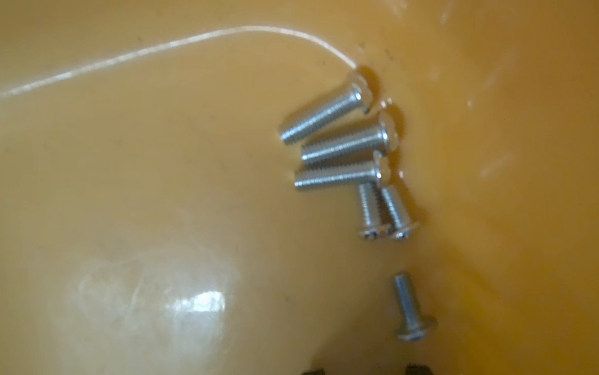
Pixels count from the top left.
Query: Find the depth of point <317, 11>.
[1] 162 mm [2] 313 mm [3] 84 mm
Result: [3] 84 mm
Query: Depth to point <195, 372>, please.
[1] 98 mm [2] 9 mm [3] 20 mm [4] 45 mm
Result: [1] 98 mm
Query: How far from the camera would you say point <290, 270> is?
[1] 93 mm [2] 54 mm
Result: [1] 93 mm
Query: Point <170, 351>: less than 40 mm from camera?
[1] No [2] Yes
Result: [1] No
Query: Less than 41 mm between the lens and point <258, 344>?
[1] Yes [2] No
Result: [2] No
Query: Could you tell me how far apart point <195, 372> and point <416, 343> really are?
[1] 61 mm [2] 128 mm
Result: [1] 61 mm
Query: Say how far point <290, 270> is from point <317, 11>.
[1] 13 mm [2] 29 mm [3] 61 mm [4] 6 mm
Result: [3] 61 mm
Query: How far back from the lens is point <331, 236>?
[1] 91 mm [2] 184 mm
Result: [1] 91 mm
